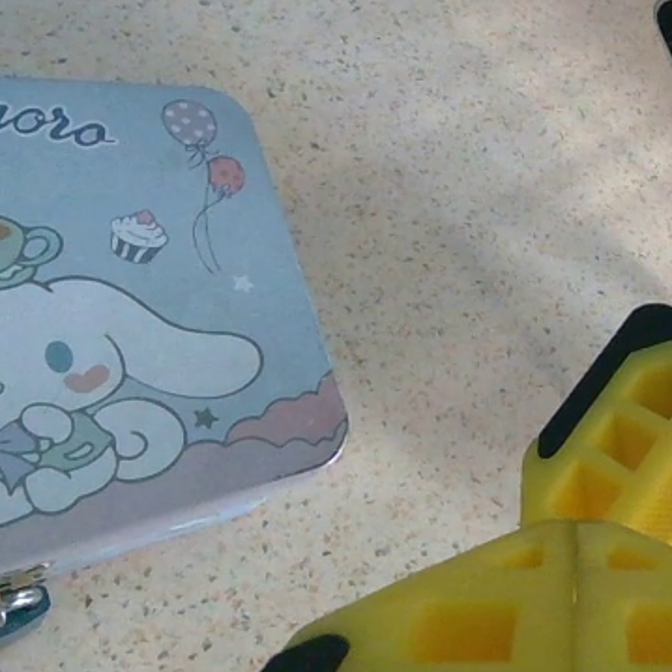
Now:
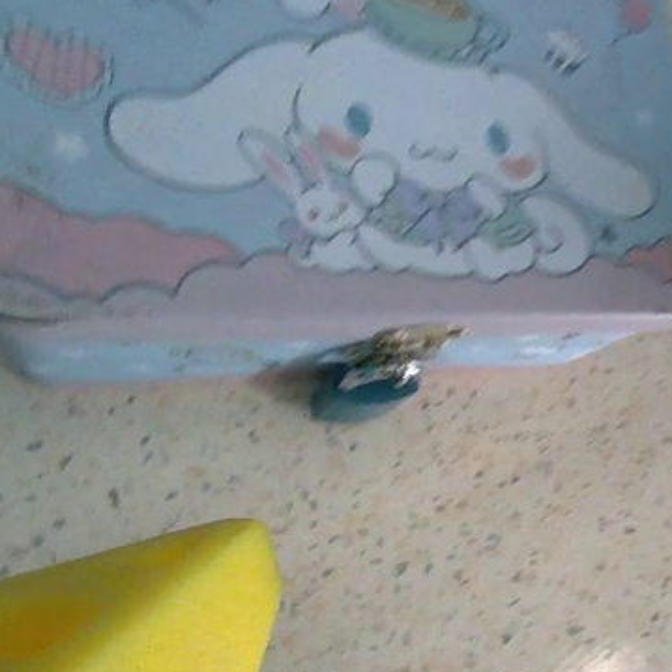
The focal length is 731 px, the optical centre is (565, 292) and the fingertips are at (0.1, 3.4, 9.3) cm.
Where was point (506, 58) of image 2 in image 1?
[63, 267]
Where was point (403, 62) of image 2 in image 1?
out of view
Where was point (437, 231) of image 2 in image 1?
out of view
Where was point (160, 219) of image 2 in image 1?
out of view
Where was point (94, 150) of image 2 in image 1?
out of view
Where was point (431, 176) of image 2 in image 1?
out of view
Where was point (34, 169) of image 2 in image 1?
out of view
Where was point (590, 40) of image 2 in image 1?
[171, 218]
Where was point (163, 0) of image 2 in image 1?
out of view
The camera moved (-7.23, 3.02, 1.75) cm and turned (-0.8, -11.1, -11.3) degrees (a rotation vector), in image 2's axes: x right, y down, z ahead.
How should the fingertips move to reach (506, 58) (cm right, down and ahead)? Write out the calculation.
Same point in image 1: (63, 267)
Lens distortion: small
With the camera's turn undone = (63, 267) rotated by (0.8, 11.1, 11.3) degrees = (261, 185)
Disparity in x = 261 - 506 = -245 px
Pixels from centre = 261 - 565 = -304 px
Depth = (focal length · move right - pixels from centre · move ahead) / disparity = (731 · (-7.23) - (-304) · 1.75) / (-245) = (-5285.13 - (-532)) / (-245) = -4753.13 / (-245) = 19.4 cm
Right of the camera = (x - centre x) · depth / focal length = (506 - 565) · 19.4 / 731 = -1.6 cm
Down from the camera = (y - centre y) · depth / focal length = (58 - 292) · 19.4 / 731 = -6.2 cm
From the fingertips = (right, down, depth) - fingertips = (-1.6, -6.2, 19.4) - (0.1, 3.4, 9.3) = (-1.7, -9.6, 10.1) cm
Would closing now pinch that exact spot? no
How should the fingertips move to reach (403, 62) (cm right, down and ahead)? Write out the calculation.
Same point in image 1: out of view, so can't triangulate
Depth by eye ≈ 17.3 cm
Right of the camera = (x - centre x) · depth / focal length = (403 - 565) · 17.3 / 731 = -3.8 cm
Down from the camera = (y - centre y) · depth / focal length = (62 - 292) · 17.3 / 731 = -5.4 cm
From the fingertips = (right, down, depth) - fingertips = (-3.8, -5.4, 17.3) - (0.1, 3.4, 9.3) = (-3.9, -8.8, 8.0) cm
Would closing now pinch that exact spot? no
